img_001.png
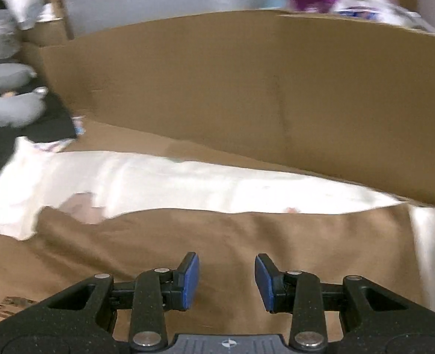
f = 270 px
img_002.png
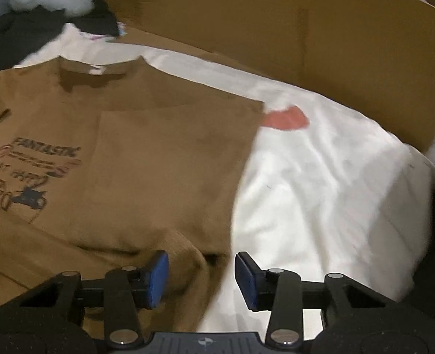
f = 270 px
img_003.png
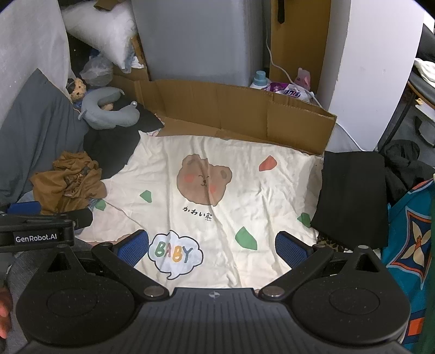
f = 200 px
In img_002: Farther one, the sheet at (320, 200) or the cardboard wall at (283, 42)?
The cardboard wall.

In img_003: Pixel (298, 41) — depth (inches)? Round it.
Approximately 26 inches.

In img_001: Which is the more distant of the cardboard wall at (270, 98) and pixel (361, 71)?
The cardboard wall at (270, 98).

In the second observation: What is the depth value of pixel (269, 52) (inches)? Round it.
Approximately 17 inches.

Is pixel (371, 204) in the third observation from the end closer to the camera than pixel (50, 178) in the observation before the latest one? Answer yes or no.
No.

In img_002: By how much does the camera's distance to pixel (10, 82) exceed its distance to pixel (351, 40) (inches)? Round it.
Approximately 3 inches.

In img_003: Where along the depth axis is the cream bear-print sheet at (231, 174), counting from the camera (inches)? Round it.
Approximately 28 inches.

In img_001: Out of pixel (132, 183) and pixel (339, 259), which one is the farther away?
Pixel (132, 183).

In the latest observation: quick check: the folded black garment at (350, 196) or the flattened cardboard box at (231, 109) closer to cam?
The folded black garment.

